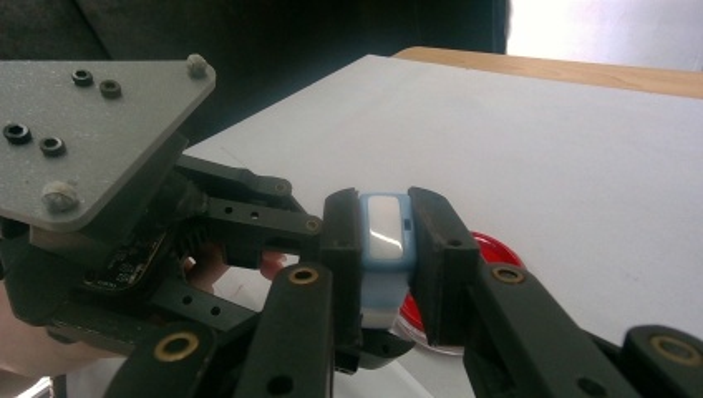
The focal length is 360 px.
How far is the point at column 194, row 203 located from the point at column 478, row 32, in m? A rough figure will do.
Approximately 1.45 meters
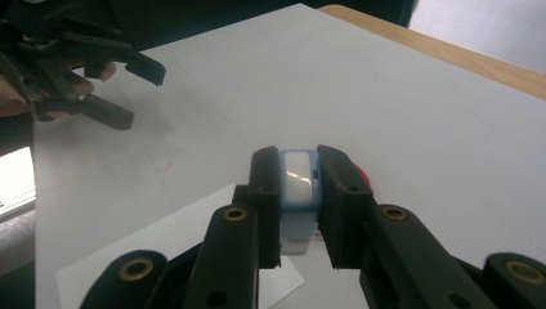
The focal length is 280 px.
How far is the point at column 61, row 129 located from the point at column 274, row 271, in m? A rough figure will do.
Approximately 0.31 meters
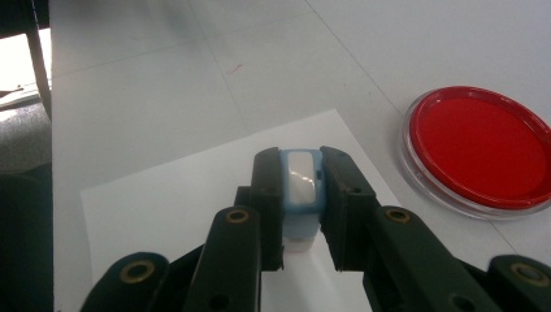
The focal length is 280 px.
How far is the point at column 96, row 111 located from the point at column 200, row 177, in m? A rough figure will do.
Approximately 0.08 meters
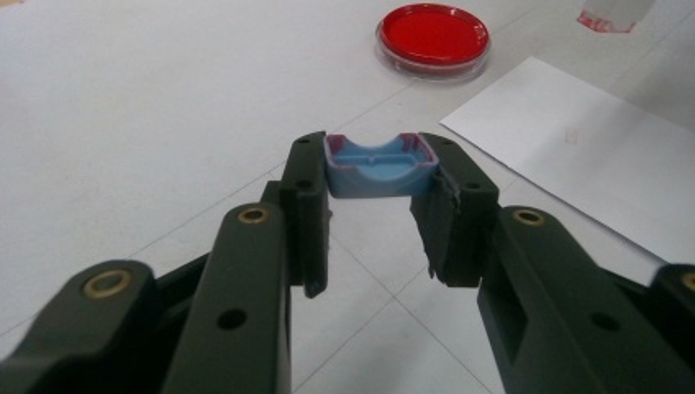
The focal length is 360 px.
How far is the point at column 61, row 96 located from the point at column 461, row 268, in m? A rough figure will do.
Approximately 0.27 meters
